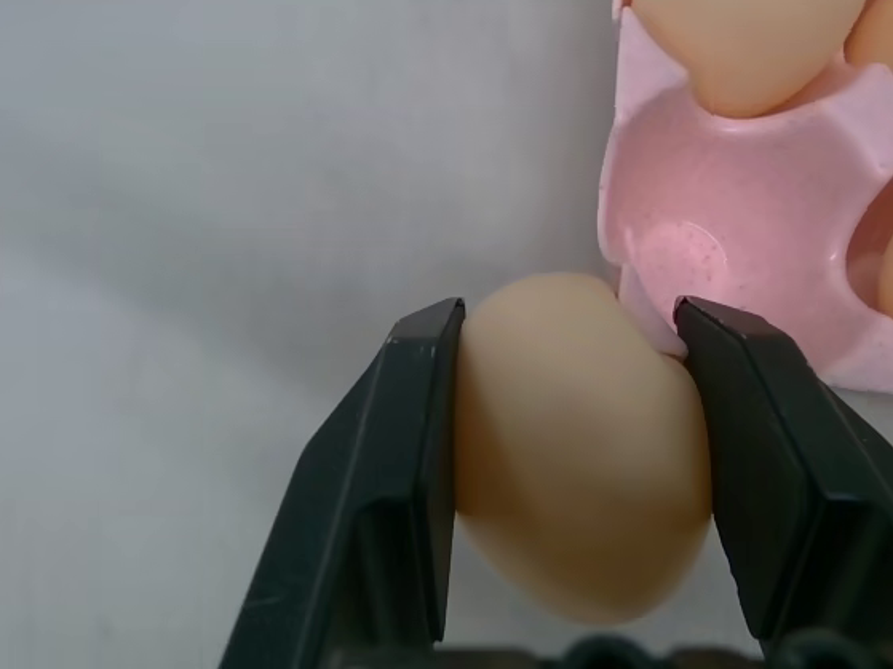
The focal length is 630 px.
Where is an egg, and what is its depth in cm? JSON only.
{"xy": [582, 446], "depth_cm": 7.8}
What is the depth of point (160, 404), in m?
0.125
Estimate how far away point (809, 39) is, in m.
0.107
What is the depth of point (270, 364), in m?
0.129
